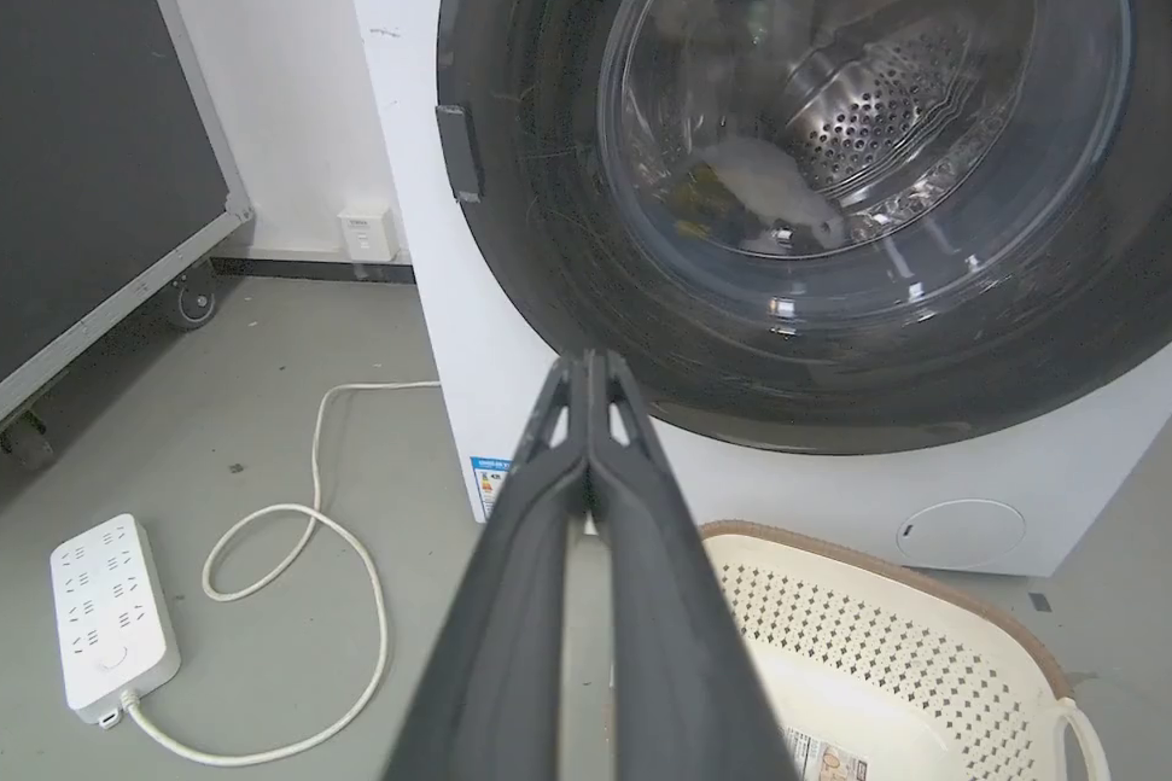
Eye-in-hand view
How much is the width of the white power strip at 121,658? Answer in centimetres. 11.0 cm
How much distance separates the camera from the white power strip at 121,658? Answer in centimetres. 57.0 cm
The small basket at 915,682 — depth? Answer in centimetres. 50.2 cm
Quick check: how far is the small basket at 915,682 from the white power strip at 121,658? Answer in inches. 29.9 in
